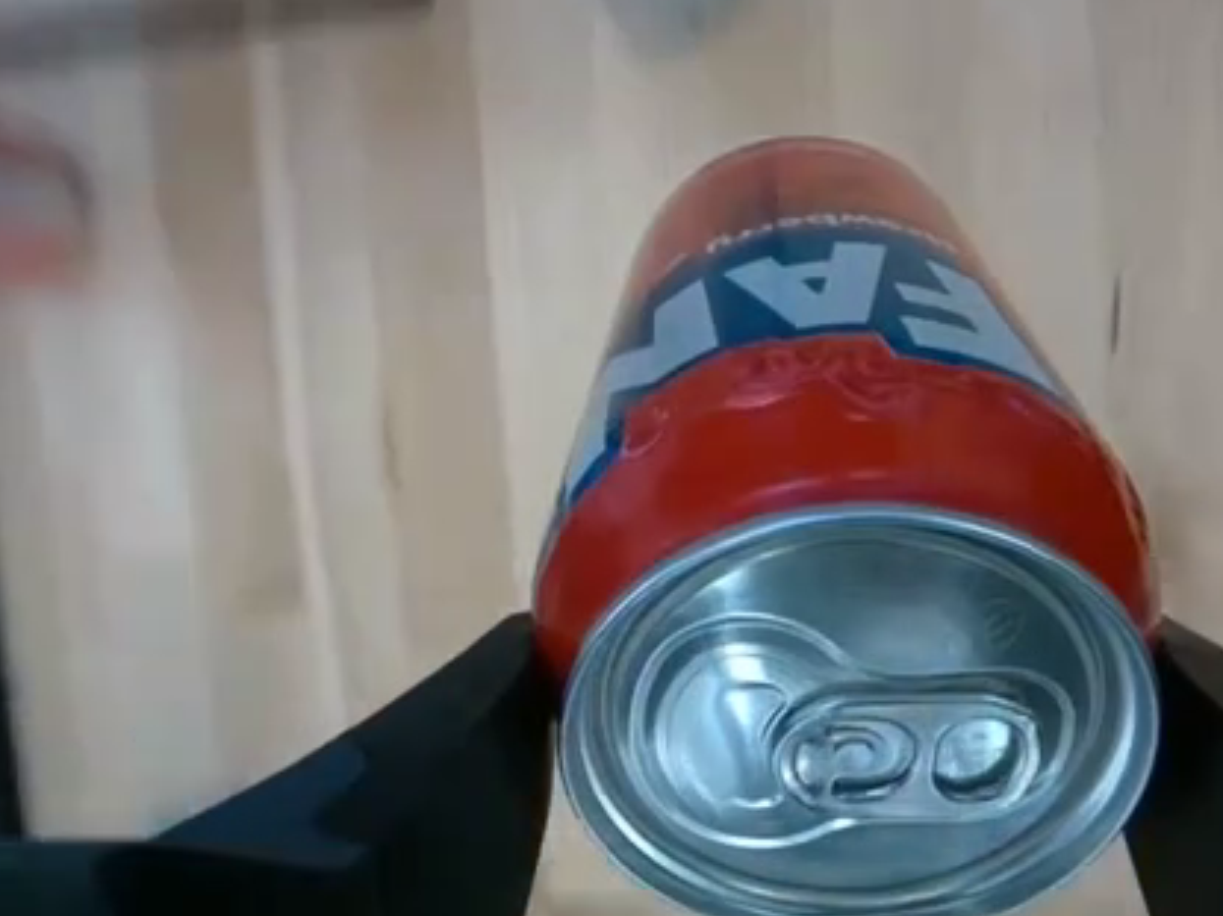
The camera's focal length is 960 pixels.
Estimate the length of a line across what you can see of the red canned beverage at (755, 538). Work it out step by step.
Actual size ≈ 5.6 cm
Edge pixels: (544, 544), (1145, 529)
Apparent size = √((1145 − 544)² + (544 − 529)²) = 601 px
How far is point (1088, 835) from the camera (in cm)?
8.6
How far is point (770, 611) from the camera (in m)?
0.080
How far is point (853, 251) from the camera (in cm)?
10.7
